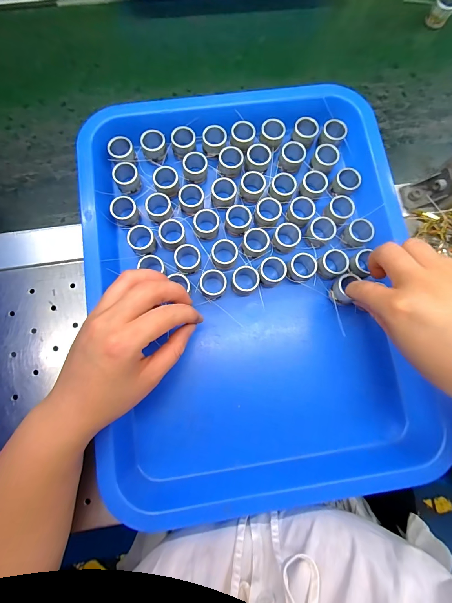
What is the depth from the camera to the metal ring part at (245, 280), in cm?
27.9
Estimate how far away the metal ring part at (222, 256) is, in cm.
28.3
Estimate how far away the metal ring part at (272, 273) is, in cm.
28.3
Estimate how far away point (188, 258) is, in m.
0.273
